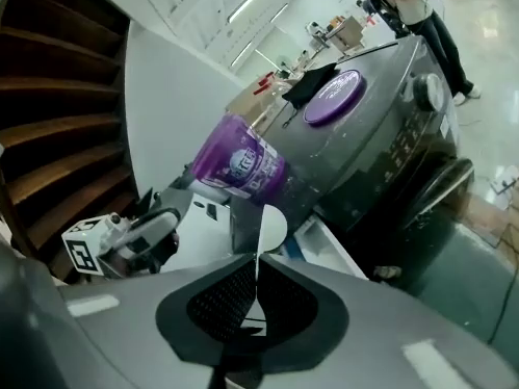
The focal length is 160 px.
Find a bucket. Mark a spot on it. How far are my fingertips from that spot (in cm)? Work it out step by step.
Where the fingertips would meet: at (250, 250), depth ≈ 10.7 cm
Bucket: at (234, 160), depth ≈ 28.6 cm
Ahead = object depth − fingertip depth = 28.6 − 10.7 = 17.9 cm
Right of the fingertips ≈ -4.0 cm
Down from the fingertips ≈ -8.3 cm
Total distance = √(ahead² + right² + down²) = √(17.9² + (-4.0)² + (-8.3)²) = 20.1 cm
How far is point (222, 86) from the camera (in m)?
1.375
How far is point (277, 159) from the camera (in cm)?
33.4
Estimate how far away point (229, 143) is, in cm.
27.5
